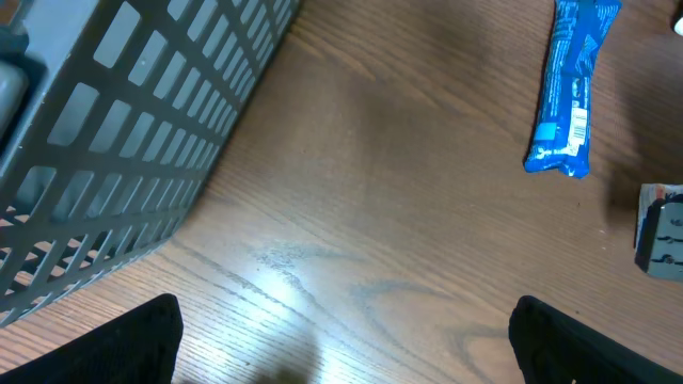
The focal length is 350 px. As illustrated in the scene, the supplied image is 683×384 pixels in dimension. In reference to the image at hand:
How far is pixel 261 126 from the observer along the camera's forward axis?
377mm

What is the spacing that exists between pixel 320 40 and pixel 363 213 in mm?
197

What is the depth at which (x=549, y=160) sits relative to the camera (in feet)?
1.162

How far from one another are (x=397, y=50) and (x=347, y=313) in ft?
0.954

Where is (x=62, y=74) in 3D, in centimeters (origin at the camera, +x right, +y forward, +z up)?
(-9.0, 11.0, 3.8)

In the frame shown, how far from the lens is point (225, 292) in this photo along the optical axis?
370 millimetres

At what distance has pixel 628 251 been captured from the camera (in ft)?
1.225

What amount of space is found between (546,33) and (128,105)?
417 mm

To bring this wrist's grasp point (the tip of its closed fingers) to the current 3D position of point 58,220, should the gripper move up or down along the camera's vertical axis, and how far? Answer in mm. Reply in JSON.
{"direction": "up", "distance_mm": 21}

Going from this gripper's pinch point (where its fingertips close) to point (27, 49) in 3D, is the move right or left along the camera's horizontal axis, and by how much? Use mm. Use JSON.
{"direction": "left", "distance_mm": 94}

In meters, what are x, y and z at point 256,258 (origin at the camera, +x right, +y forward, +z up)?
(-0.094, 0.371, -0.071)

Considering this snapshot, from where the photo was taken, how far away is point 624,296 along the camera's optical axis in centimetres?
37.1

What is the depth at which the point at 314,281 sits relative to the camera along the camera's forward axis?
1.217ft

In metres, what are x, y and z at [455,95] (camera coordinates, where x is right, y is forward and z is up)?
(0.122, 0.379, 0.107)

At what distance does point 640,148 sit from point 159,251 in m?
0.537

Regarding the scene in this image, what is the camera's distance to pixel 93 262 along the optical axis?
21.5cm

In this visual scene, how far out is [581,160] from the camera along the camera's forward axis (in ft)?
1.140

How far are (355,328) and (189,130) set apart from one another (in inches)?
10.08

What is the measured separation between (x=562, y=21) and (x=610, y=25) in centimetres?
6.7

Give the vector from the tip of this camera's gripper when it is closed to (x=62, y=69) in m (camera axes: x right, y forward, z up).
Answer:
(-0.089, 0.014, 0.073)

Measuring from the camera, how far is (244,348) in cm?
36.8

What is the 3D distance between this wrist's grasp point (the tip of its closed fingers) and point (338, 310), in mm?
290
